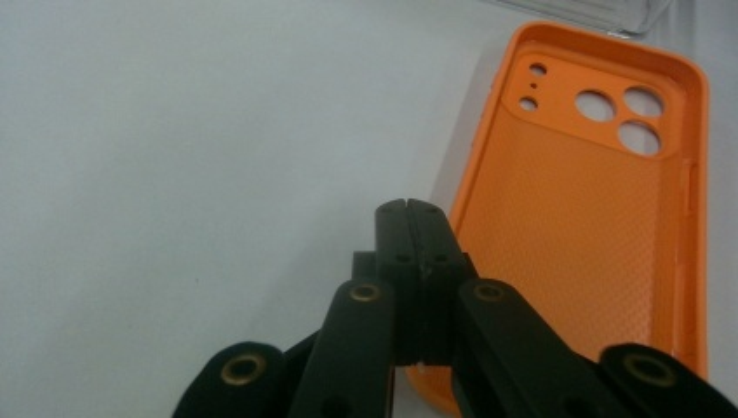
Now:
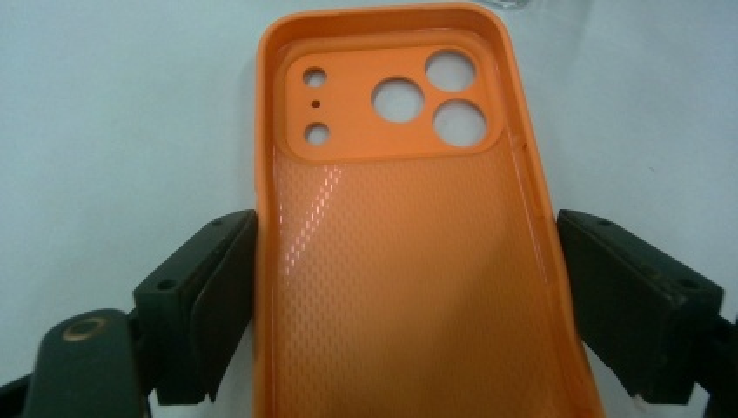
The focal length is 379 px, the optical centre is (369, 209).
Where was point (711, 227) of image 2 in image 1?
out of view
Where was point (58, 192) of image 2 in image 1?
[325, 168]
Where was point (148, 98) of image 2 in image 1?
[376, 100]
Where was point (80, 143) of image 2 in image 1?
[332, 133]
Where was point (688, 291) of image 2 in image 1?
on the gripper
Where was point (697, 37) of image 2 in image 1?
out of view
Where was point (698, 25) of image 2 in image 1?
out of view
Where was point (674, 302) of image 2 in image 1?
on the gripper
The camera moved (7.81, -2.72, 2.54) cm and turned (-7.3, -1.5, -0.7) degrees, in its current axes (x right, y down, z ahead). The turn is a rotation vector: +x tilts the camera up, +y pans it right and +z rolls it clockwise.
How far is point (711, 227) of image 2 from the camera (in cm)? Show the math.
In image 1: out of view, so can't triangulate
Estimated depth ≈ 10.8 cm
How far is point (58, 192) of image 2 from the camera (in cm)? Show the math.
In image 1: (325, 168)
Lens distortion: small
Corrected for the turn = (325, 168) rotated by (7.3, 1.5, 0.7) degrees = (335, 118)
Disparity in x = 335 - 58 = 277 px
Pixels from centre = 335 - 369 = -34 px
Depth = (focal length · move right - pixels from centre · move ahead) / disparity = (379 · 7.81 - (-34) · 2.54) / 277 = (2959.99 - (-86.36)) / 277 = 3046.35 / 277 = 11.0 cm
